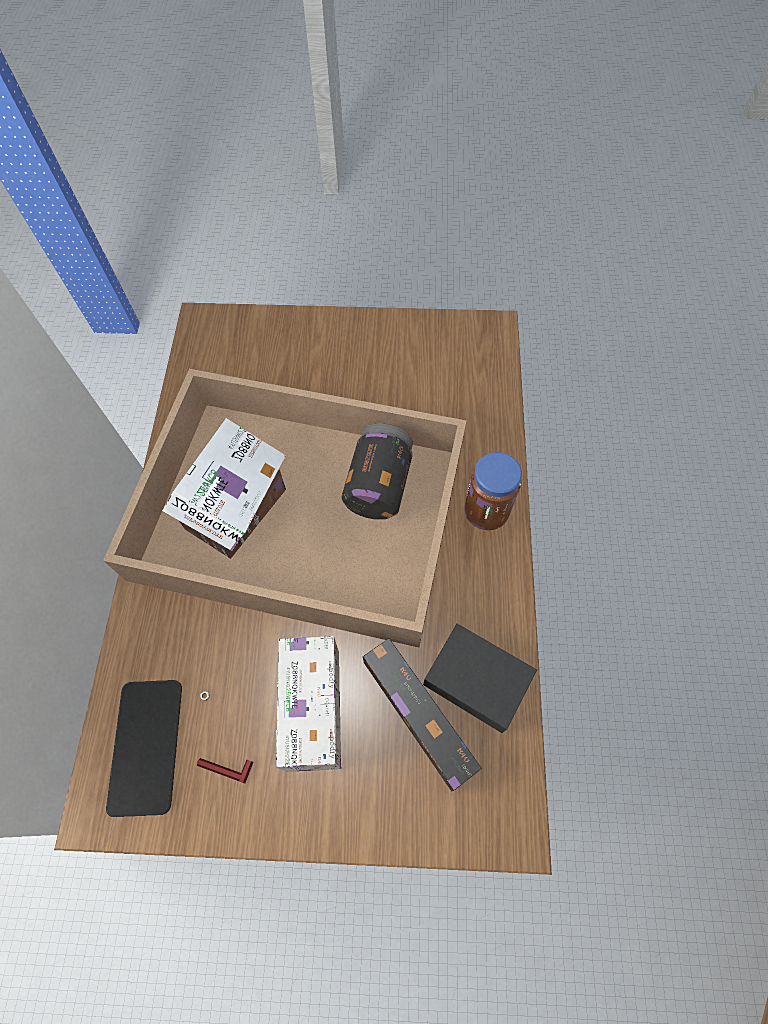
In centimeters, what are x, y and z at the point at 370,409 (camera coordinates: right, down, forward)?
(-1.9, -14.1, 88.1)

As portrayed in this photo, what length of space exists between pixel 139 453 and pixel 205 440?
1.012 m

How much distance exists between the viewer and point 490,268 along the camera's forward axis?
7.046 ft

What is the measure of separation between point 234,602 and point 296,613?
8.7 centimetres

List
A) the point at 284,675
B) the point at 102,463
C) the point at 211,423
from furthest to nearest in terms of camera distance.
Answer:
1. the point at 102,463
2. the point at 211,423
3. the point at 284,675

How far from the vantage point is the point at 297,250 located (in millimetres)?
2193

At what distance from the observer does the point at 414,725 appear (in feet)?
2.412

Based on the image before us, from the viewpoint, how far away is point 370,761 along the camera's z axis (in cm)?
75.5

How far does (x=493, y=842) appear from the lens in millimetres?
717

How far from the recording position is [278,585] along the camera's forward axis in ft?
2.779

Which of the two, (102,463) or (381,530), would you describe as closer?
(381,530)

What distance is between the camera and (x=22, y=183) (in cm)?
155.7

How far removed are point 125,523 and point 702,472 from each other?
158.4 cm

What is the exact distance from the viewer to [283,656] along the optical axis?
28.72 inches

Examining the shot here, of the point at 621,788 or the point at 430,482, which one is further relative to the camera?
the point at 621,788

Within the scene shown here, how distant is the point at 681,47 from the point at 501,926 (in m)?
3.260

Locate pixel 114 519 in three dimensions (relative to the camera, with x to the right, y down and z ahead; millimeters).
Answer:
(-618, 17, 1468)
